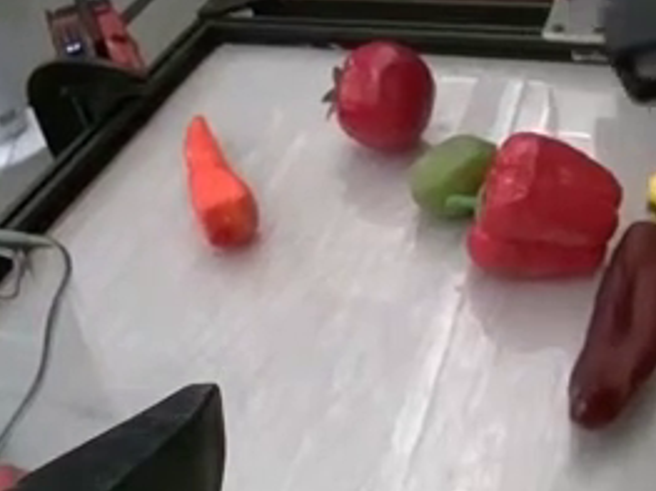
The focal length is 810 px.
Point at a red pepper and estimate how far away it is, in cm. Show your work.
Position in the image: (547, 225)
Opposite edges: (526, 278), (570, 146)
Size in the image = sqrt((570 - 526)^2 + (278 - 146)^2) = 139 px
Physical size ≈ 7.5 cm
Depth = focal length * physical size / size in the image = 810 * 7.5 / 139 = 43.7 cm
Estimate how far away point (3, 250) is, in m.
0.354
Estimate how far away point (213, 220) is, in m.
0.468
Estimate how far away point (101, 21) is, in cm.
189.2
